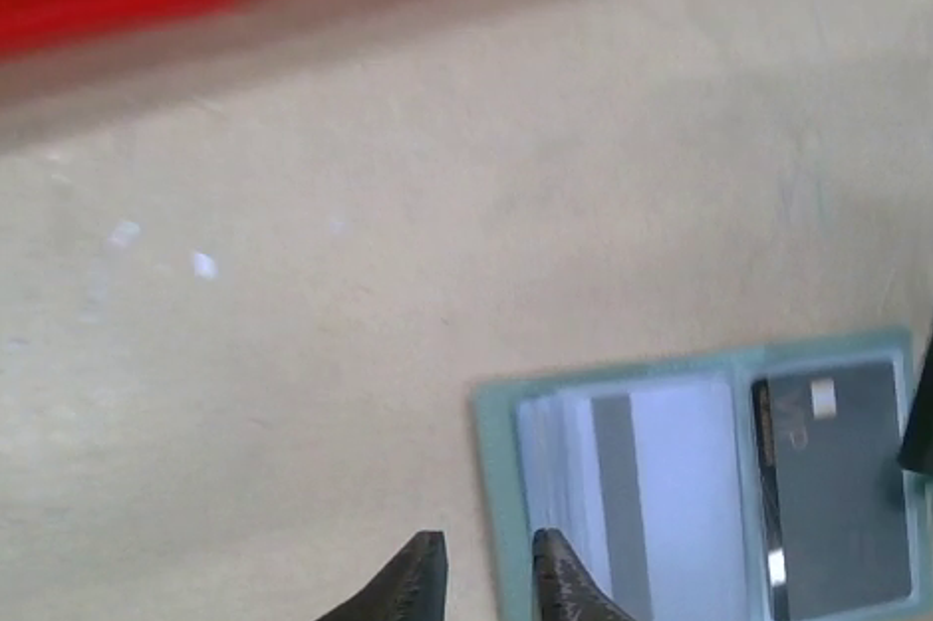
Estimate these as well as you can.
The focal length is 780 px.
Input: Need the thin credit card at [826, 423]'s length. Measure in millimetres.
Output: 86 mm
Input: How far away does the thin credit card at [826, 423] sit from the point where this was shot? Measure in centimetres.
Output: 26.3 cm
